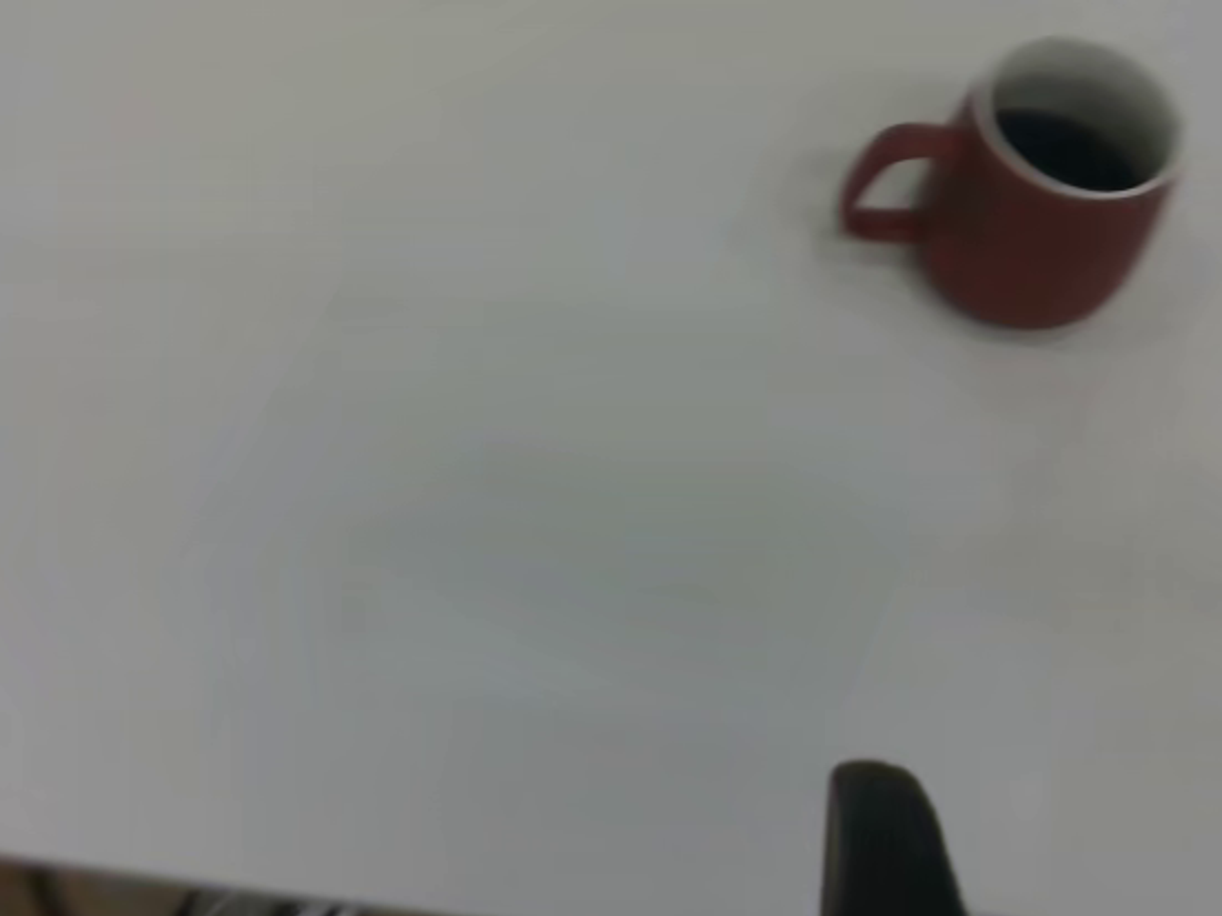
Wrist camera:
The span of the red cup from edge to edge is 3.5 inches.
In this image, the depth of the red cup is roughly 19.5 inches.
